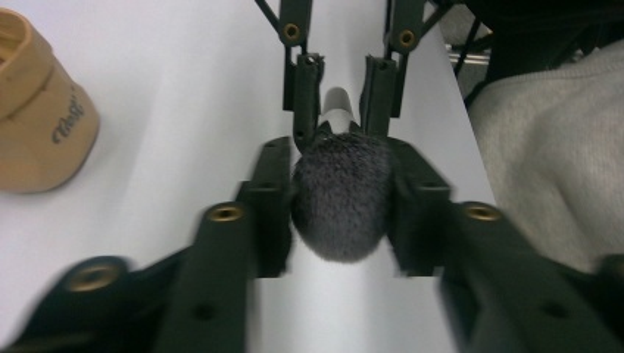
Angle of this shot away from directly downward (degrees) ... 30°
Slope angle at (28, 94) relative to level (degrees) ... 90°
